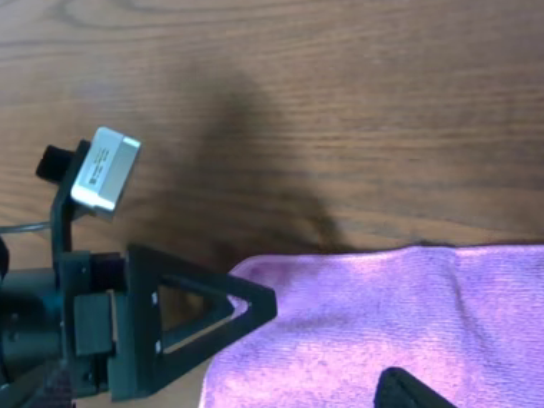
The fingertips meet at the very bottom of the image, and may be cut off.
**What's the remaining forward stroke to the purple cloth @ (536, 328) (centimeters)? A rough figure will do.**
That'd be 12 cm.

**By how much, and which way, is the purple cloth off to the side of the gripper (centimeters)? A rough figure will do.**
Something like 16 cm right.

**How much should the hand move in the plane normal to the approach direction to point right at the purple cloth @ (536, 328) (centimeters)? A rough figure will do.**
You'd move 16 cm right and 7 cm down.

